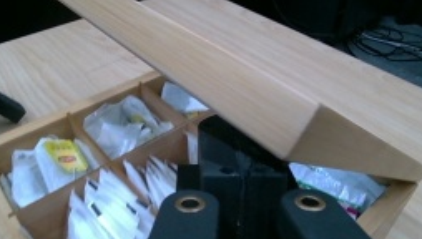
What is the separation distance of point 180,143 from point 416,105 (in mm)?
302

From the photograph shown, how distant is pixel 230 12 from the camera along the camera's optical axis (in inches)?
24.03

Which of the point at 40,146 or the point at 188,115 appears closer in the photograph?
the point at 40,146

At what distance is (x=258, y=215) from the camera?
0.080m

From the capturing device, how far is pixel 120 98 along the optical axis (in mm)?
311

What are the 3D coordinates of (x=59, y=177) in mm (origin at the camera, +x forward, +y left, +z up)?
(250, 107, -40)

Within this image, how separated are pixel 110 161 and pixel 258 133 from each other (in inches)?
7.64

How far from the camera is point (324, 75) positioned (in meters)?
0.471

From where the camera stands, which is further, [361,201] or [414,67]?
[414,67]

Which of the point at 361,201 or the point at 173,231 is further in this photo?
the point at 361,201

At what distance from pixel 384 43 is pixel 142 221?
1.940 m

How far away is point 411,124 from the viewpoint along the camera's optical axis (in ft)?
1.312

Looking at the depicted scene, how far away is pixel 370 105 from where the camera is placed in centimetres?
42.5

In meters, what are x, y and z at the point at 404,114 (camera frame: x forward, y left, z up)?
(0.416, -0.220, 0.007)

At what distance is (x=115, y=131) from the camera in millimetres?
290

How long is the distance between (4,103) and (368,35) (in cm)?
192.4

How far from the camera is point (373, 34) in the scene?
1.935 m
